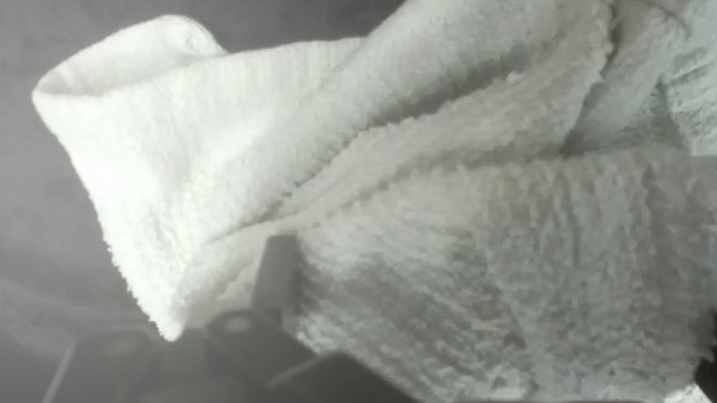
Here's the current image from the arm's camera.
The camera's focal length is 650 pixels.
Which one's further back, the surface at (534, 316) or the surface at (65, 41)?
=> the surface at (65, 41)
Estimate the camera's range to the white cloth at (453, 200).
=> 5.0 inches
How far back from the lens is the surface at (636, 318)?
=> 5.1 inches
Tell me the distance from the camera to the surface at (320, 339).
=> 5.7 inches
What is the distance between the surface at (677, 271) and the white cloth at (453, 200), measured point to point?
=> 1.8 inches
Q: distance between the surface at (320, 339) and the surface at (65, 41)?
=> 4.5 inches
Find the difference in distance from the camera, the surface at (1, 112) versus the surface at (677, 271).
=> 2.7 inches
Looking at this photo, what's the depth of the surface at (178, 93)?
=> 6.6 inches
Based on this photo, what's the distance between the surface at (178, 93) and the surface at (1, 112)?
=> 2.6 inches
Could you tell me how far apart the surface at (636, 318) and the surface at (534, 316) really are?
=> 0.8 inches
